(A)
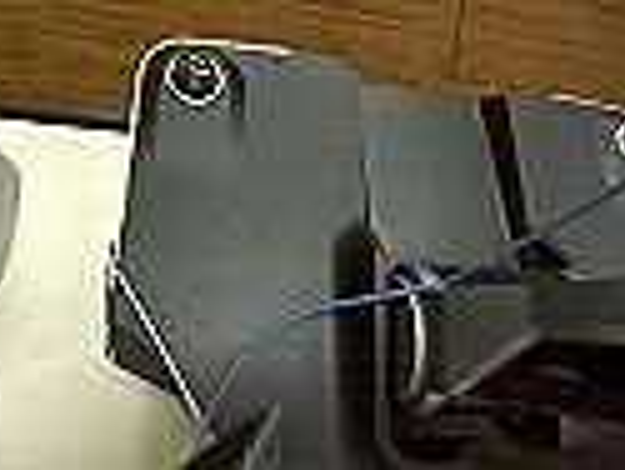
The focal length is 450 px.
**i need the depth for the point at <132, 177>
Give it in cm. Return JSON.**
{"estimate_cm": 42.3}

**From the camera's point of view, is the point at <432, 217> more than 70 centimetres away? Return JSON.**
{"estimate": false}

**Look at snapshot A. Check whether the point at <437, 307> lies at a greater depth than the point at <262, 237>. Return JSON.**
{"estimate": false}

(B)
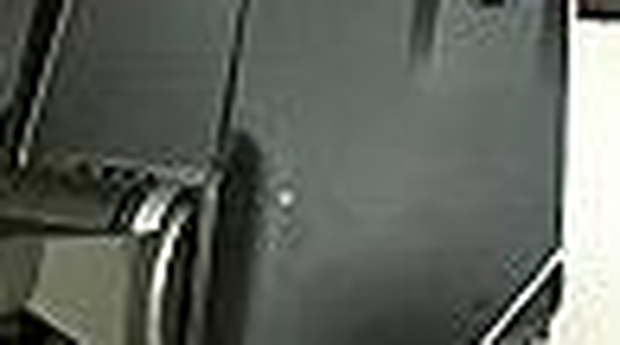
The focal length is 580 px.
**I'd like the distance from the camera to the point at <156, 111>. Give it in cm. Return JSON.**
{"estimate_cm": 45.8}

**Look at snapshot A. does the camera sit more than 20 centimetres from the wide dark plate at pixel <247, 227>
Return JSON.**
{"estimate": true}

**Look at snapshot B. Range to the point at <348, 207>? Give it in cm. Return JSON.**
{"estimate_cm": 40.3}

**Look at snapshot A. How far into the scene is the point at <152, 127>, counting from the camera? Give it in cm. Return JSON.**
{"estimate_cm": 43.7}

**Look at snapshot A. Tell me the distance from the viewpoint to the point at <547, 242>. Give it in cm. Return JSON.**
{"estimate_cm": 49.5}

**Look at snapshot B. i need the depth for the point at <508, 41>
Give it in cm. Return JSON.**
{"estimate_cm": 41.1}

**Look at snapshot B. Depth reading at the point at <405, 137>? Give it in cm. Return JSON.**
{"estimate_cm": 40.8}

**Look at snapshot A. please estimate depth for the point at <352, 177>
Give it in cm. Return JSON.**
{"estimate_cm": 46.0}

